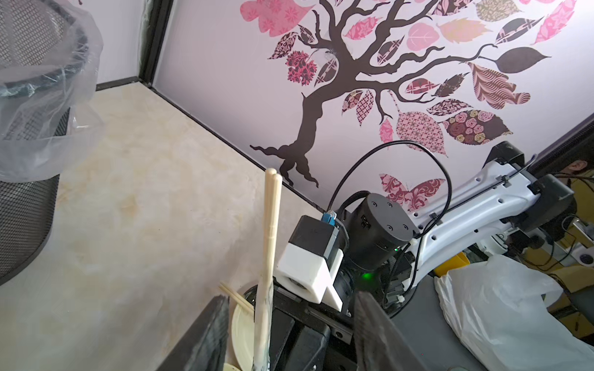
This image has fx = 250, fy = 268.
what is distance between the spot at (196, 324) and the spot at (96, 351)
Use inches. 13
What's the range from the camera to the spot at (288, 107) (inches)? 28
Give me the depth of the spot at (512, 85). Use inches. 22
What's nearer the camera in this picture, the spot at (196, 324) or the spot at (307, 209)? spot at (196, 324)
